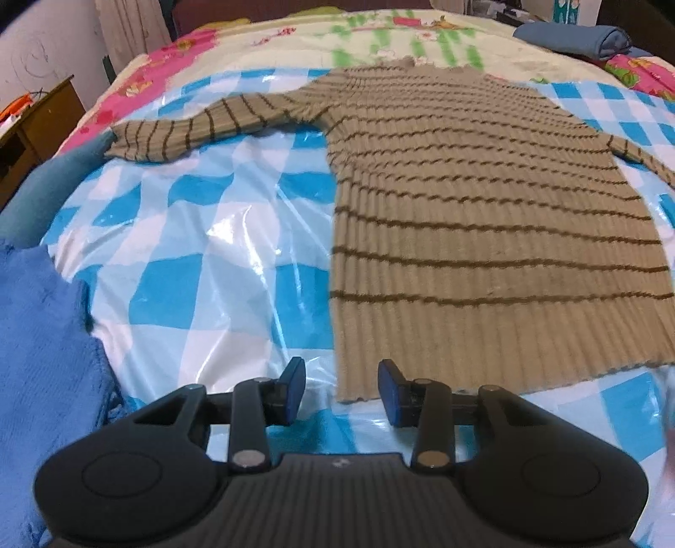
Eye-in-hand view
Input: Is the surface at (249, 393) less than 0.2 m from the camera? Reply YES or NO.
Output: YES
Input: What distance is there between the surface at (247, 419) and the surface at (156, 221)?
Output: 0.226 m
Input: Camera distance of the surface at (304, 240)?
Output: 0.212 m
